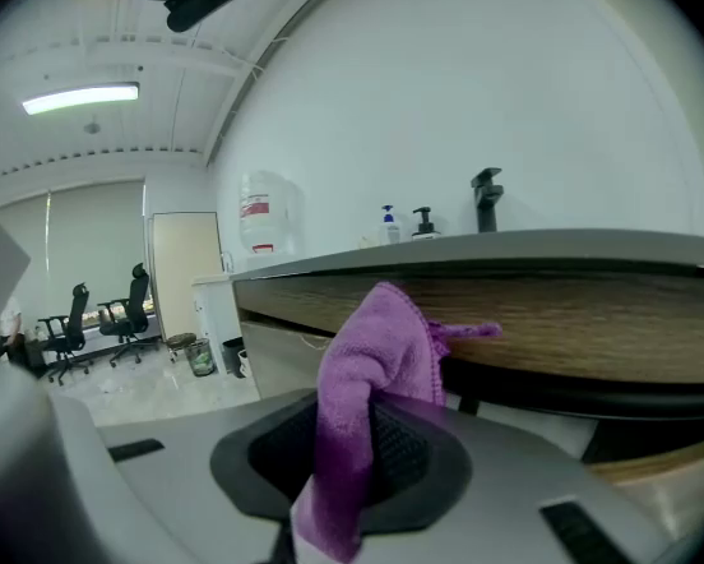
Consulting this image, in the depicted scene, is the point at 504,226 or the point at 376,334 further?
the point at 504,226

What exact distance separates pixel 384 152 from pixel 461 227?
0.373 m

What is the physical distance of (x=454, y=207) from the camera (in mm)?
495

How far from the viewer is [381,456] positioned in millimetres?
74

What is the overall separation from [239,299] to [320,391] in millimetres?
325

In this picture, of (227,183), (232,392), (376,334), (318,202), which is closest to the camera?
(376,334)

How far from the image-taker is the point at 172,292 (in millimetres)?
2033

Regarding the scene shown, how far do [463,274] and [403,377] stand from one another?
2.56 inches

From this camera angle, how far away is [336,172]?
77.1 cm

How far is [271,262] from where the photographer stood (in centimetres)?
91.4

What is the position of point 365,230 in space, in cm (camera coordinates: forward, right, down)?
(71.3, 5.1, -19.4)

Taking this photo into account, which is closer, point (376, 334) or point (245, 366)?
point (376, 334)

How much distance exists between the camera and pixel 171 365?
1427mm

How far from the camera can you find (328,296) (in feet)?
0.540

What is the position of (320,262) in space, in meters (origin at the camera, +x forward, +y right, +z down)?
(0.154, -0.025, -0.016)

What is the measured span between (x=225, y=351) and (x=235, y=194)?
1.538 metres

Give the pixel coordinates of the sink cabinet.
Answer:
[593, 320]

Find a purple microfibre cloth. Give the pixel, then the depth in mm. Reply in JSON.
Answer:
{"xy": [371, 389], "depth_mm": 90}

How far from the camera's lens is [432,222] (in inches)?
21.36
